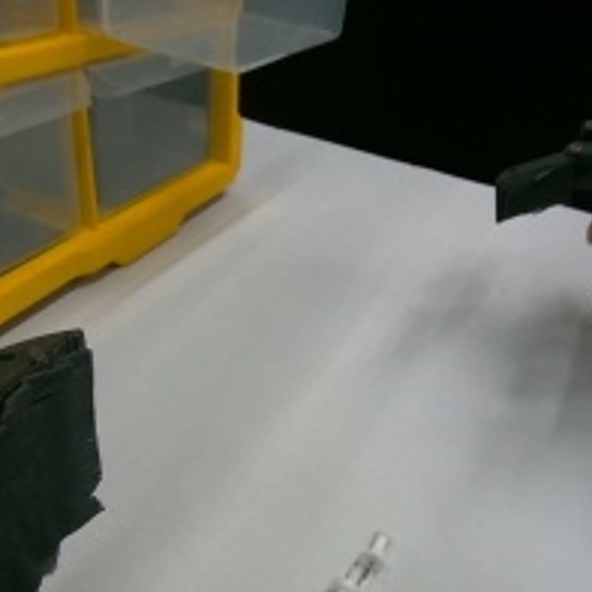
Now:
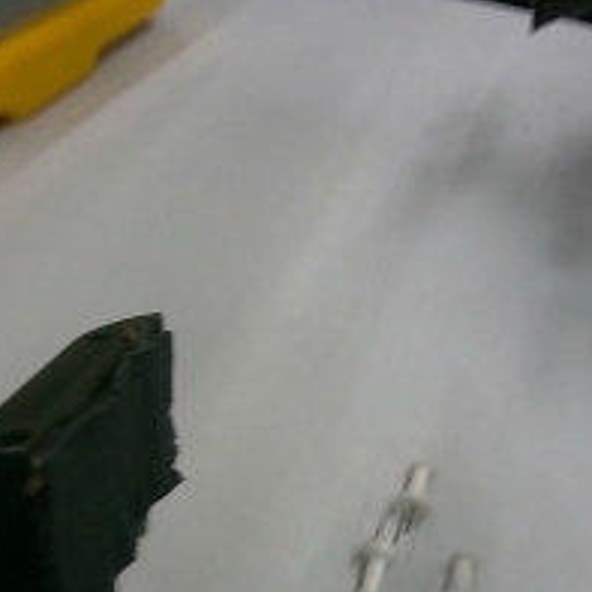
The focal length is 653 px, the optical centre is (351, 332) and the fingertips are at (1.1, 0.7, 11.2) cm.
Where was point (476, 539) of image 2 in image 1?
[416, 588]
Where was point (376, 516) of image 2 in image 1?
[347, 566]
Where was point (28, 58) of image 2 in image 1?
[136, 223]
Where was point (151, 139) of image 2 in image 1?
[217, 285]
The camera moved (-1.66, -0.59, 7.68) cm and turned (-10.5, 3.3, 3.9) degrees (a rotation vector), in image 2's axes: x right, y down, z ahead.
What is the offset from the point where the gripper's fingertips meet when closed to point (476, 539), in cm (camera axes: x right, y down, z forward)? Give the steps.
Same point in image 1: (416, 588)
Lens distortion: small
With the camera's turn undone = (416, 588) rotated by (10.5, -3.3, -3.9) degrees = (388, 454)
Parallax in x = 388 - 476 = -88 px
Pixels from centre = 388 - 351 = 37 px
Depth = (focal length × move right - pixels from centre × move ahead) / parallax = (653 × (-1.66) - 37 × 7.68) / (-88) = (-1083.98 - 284.16) / (-88) = -1368.14 / (-88) = 15.5 cm
Right of the camera = (x - centre x) × depth / focal length = (476 - 351) × 15.5 / 653 = 3.0 cm
Down from the camera = (y - centre y) × depth / focal length = (539 - 332) × 15.5 / 653 = 4.9 cm
Offset = (right, down, depth) - fingertips = (3.0, 4.9, 15.5) - (1.1, 0.7, 11.2) = (1.9, 4.2, 4.3) cm
Between the fingers? no
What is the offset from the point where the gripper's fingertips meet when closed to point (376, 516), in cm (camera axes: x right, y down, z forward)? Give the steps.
Same point in image 1: (347, 566)
Lens distortion: small
With the camera's turn undone = (347, 566) rotated by (10.5, -3.3, -3.9) degrees = (322, 439)
Parallax in y = 439 - 516 = -77 px
Pixels from centre = 439 - 332 = 107 px
Depth = (focal length × move down - pixels from centre × move ahead) / parallax = (653 × (-0.59) - 107 × 7.68) / (-77) = (-385.27 - 821.76) / (-77) = -1207.03 / (-77) = 15.7 cm
Right of the camera = (x - centre x) × depth / focal length = (376 - 351) × 15.7 / 653 = 0.6 cm
Down from the camera = (y - centre y) × depth / focal length = (516 - 332) × 15.7 / 653 = 4.4 cm
Offset = (right, down, depth) - fingertips = (0.6, 4.4, 15.7) - (1.1, 0.7, 11.2) = (-0.5, 3.7, 4.5) cm
Between the fingers? no
